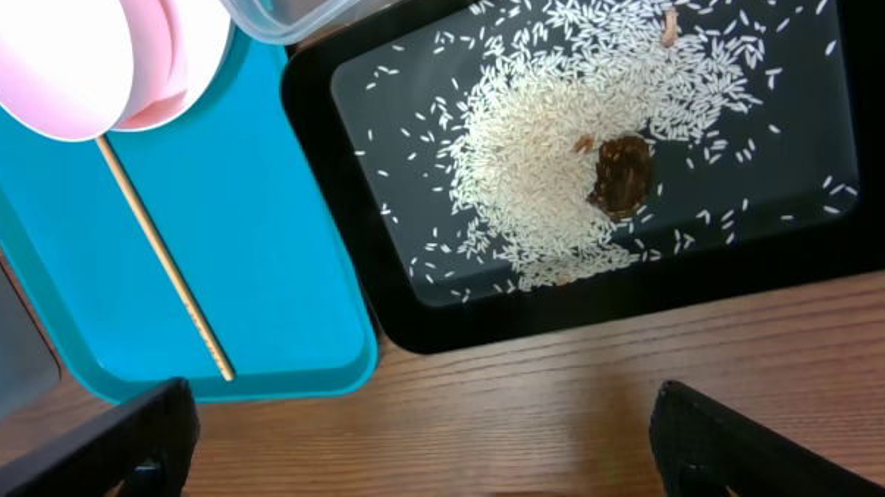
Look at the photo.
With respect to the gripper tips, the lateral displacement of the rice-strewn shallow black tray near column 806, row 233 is 200 millimeters right.
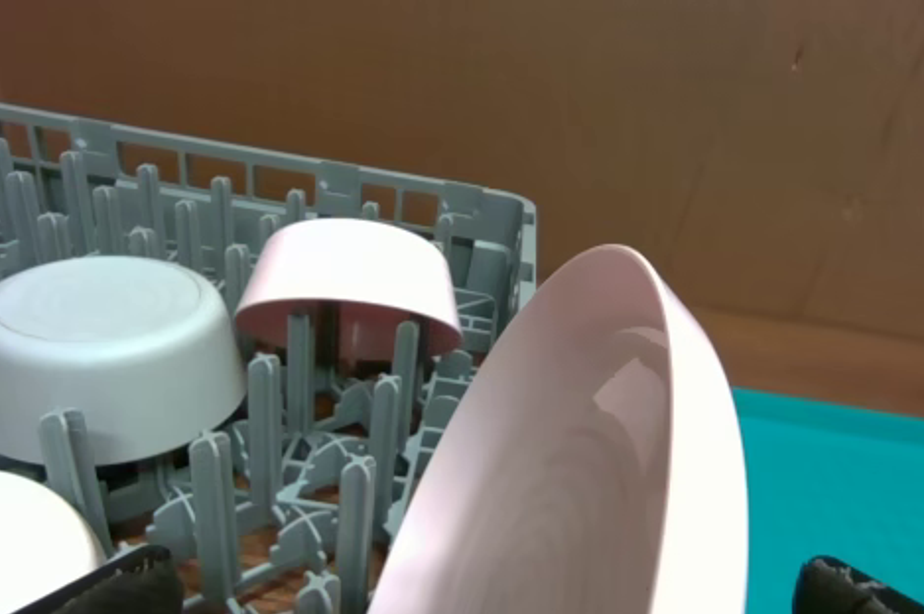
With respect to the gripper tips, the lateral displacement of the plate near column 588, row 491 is 25 millimeters right.
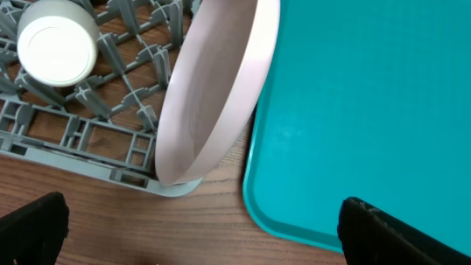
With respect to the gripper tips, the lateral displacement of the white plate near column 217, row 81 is 11 millimeters right.
